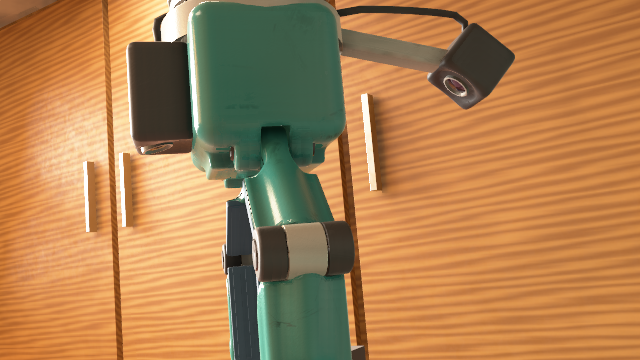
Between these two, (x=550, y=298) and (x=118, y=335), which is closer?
(x=550, y=298)

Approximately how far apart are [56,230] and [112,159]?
60.8cm

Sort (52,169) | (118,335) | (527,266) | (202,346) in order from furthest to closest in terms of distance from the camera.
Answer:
(52,169), (118,335), (202,346), (527,266)

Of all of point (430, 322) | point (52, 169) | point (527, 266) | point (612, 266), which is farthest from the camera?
point (52, 169)

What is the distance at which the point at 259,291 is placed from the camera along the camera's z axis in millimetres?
161

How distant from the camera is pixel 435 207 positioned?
226.8 centimetres

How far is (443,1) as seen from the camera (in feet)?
7.556

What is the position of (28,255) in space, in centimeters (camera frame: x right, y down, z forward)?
(-181.2, 46.9, 363.1)

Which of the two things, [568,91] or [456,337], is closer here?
[568,91]

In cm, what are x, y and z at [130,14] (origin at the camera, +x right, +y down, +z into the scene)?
(-106.1, -92.6, 327.0)

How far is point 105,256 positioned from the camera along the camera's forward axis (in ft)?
10.679

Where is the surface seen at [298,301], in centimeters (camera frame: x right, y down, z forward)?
(-0.6, 3.2, 15.5)

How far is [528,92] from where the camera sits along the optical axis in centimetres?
211.1

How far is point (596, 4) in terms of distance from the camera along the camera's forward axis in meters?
2.010

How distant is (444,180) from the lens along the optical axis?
88.81 inches

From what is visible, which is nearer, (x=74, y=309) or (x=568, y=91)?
(x=568, y=91)

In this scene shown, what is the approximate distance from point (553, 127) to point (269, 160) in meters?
2.060

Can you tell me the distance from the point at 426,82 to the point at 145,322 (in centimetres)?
190.2

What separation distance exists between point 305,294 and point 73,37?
3.791 metres

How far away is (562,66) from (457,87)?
201.2 cm

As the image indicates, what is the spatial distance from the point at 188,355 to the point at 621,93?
2.228m

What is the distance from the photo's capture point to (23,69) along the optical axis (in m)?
3.782

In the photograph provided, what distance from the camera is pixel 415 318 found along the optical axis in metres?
2.283
